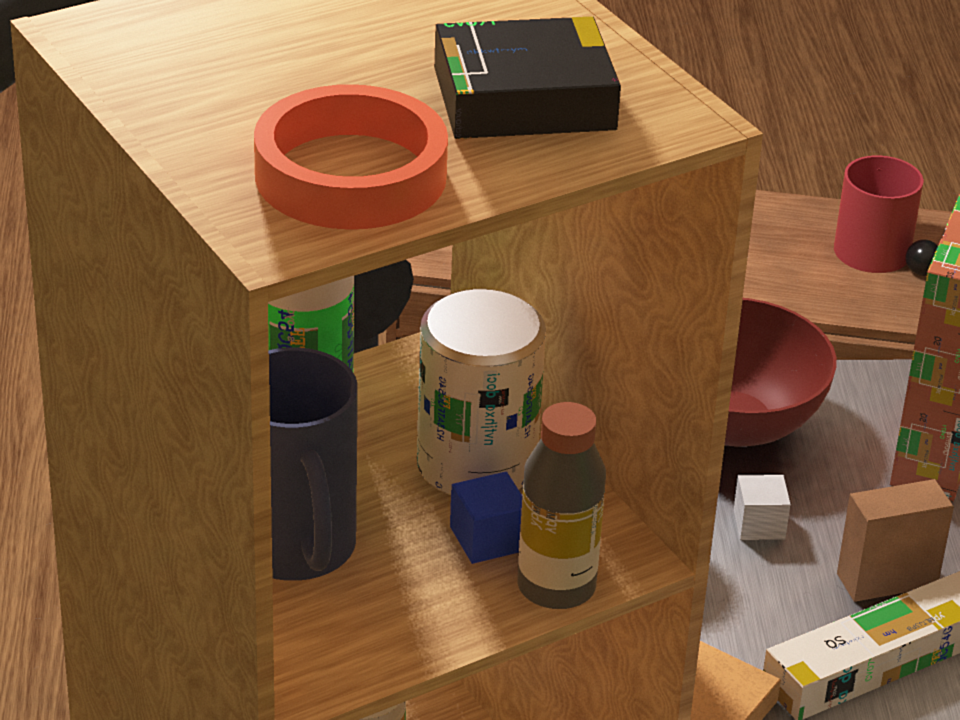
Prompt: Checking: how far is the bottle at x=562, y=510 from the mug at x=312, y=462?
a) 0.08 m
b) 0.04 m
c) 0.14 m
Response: c) 0.14 m

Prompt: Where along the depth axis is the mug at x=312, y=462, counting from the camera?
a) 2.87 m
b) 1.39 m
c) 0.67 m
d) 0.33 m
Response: b) 1.39 m

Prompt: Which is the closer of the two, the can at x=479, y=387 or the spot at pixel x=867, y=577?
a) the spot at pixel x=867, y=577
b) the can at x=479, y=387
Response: b) the can at x=479, y=387

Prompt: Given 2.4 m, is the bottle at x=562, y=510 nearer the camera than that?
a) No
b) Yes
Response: b) Yes

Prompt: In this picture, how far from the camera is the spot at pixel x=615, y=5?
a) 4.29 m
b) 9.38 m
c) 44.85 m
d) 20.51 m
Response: a) 4.29 m

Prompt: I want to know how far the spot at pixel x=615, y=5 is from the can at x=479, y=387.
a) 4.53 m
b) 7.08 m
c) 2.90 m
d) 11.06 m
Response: c) 2.90 m

